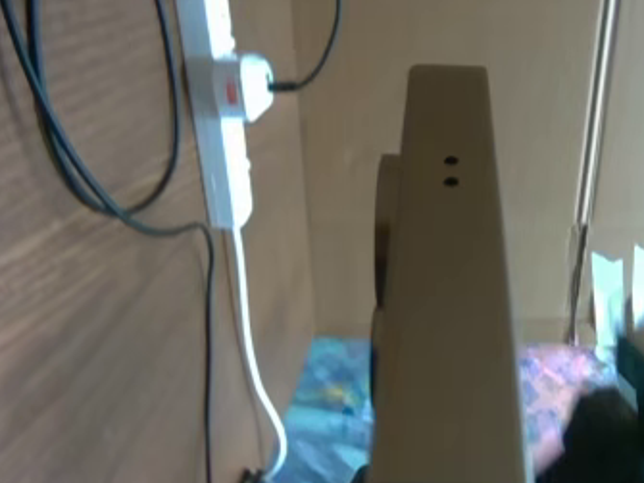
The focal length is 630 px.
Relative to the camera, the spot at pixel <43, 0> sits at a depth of 14.1 inches.
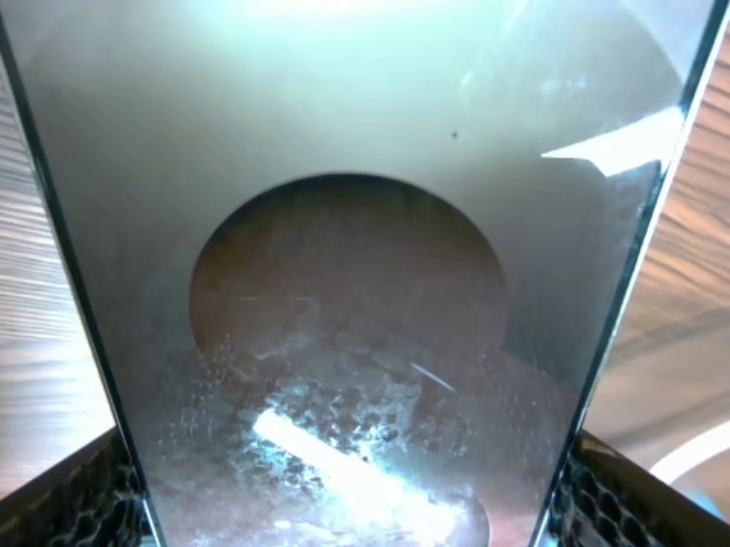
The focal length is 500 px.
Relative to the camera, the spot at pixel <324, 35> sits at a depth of 2.4 inches.
